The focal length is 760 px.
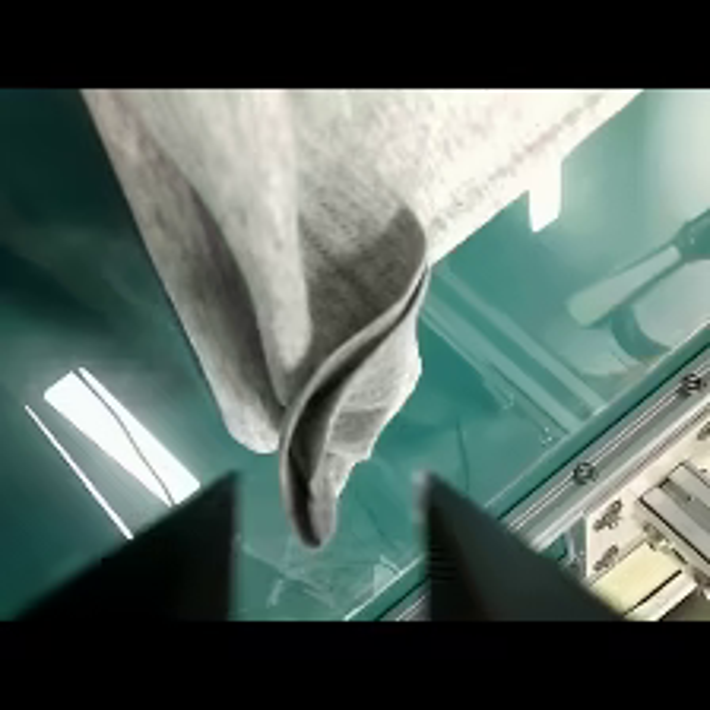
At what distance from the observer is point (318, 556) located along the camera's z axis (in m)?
0.290

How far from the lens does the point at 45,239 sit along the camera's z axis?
14.3cm

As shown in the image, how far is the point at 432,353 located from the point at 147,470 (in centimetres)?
9.4

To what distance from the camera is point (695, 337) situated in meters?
0.352

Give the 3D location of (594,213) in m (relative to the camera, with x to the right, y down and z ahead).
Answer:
(0.082, -0.048, 0.237)

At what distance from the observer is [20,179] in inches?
5.23

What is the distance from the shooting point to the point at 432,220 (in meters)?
0.195

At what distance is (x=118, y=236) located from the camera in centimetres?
15.1

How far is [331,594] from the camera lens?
0.319 meters

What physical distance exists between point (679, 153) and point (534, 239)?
0.060 m

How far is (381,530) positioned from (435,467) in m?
0.035

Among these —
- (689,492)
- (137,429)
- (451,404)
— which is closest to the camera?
(137,429)

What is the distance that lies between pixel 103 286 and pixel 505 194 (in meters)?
0.111

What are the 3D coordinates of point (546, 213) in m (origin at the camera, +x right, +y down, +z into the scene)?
(0.063, -0.045, 0.223)

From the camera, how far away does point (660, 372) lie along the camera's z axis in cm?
35.5

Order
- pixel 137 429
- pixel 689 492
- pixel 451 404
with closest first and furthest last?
pixel 137 429
pixel 451 404
pixel 689 492

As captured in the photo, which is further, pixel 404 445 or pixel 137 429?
pixel 404 445

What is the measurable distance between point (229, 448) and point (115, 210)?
3.47 inches

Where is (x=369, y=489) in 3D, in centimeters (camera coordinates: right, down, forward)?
(1.4, 4.4, 27.6)

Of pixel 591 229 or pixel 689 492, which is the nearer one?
pixel 591 229

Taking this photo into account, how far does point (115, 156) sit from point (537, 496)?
0.286 meters

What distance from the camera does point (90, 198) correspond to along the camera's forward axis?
0.142 m

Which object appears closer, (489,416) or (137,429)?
(137,429)
